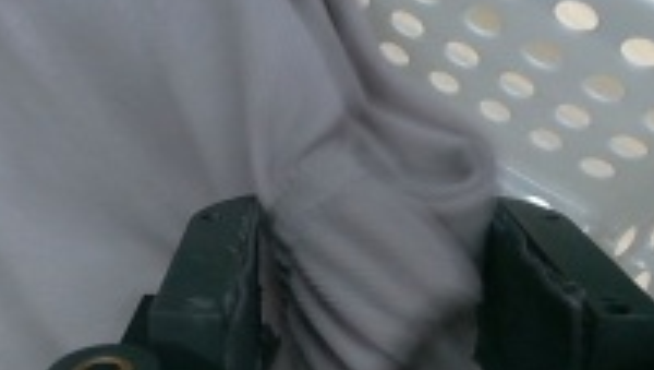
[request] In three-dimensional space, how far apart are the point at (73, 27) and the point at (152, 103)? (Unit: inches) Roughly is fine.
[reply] ~1 in
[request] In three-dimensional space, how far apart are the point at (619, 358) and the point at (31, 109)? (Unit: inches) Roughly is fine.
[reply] ~6 in
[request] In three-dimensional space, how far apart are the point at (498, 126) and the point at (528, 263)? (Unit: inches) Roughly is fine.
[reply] ~4 in
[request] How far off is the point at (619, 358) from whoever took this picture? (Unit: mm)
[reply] ~73 mm
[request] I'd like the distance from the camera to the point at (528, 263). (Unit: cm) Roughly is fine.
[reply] ~9 cm
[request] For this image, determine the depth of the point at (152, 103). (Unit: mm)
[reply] ~172 mm
